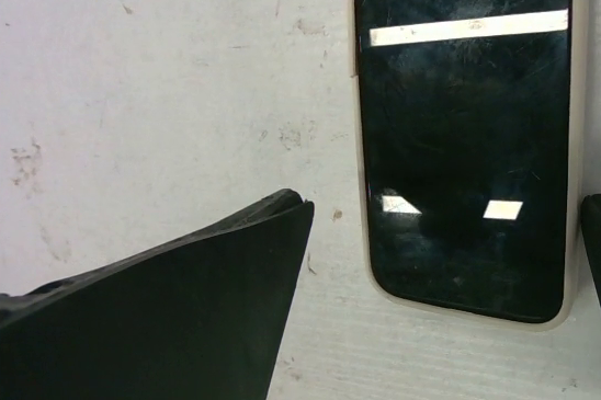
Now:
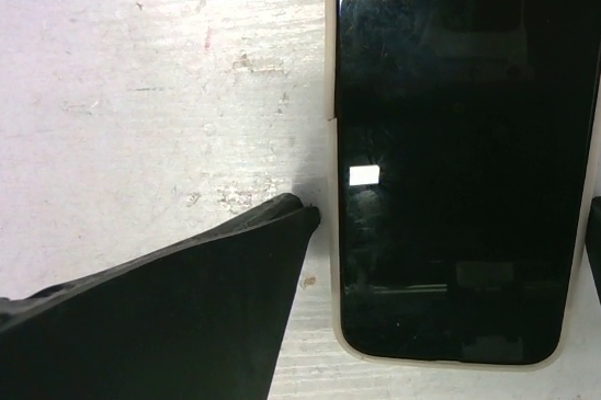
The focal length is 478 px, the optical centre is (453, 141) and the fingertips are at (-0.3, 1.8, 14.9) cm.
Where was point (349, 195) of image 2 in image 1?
[371, 142]
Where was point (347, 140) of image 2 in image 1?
[366, 94]
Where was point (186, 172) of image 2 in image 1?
[260, 113]
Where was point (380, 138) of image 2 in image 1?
[392, 94]
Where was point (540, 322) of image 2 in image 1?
[540, 281]
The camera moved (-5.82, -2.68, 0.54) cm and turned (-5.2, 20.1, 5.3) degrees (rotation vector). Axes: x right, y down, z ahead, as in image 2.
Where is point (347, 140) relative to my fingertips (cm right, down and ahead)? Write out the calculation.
In image 1: (366, 94)
Lens distortion: small
With the camera's turn undone = (366, 94) rotated by (5.2, -20.1, -5.3) degrees = (163, 57)
Shift in x = 163 − 347 = -184 px
Pixels from centre = 163 − 453 = -290 px
Depth = (focal length × move right − pixels from centre × move ahead) ÷ shift = (478 × (-5.82) − (-290) × 0.54) ÷ (-184) = (-2781.96 − (-156.6)) ÷ (-184) = -2625.36 ÷ (-184) = 14.3 cm
Right of the camera = (x − centre x) × depth ÷ focal length = (347 − 453) × 14.3 ÷ 478 = -3.2 cm
Down from the camera = (y − centre y) × depth ÷ focal length = (140 − 141) × 14.3 ÷ 478 = 0.0 cm
From the fingertips = (right, down, depth) − fingertips = (-3.2, 0.0, 14.3) − (-0.3, 1.8, 14.9) = (-2.9, -1.8, -0.6) cm
Between the fingers? maybe
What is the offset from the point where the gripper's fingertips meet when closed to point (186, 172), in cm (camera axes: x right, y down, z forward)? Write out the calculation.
In image 1: (260, 113)
Lens distortion: small
With the camera's turn undone = (260, 113) rotated by (5.2, -20.1, -5.3) degrees = (13, 88)
Shift in x = 13 − 186 = -173 px
Pixels from centre = 13 − 453 = -440 px
Depth = (focal length × move right − pixels from centre × move ahead) ÷ shift = (478 × (-5.82) − (-440) × 0.54) ÷ (-173) = (-2781.96 − (-237.6)) ÷ (-173) = -2544.36 ÷ (-173) = 14.7 cm
Right of the camera = (x − centre x) × depth ÷ focal length = (186 − 453) × 14.7 ÷ 478 = -8.2 cm
Down from the camera = (y − centre y) × depth ÷ focal length = (172 − 141) × 14.7 ÷ 478 = 1.0 cm
From the fingertips = (right, down, depth) − fingertips = (-8.2, 1.0, 14.7) − (-0.3, 1.8, 14.9) = (-7.9, -0.8, -0.2) cm
Between the fingers? no
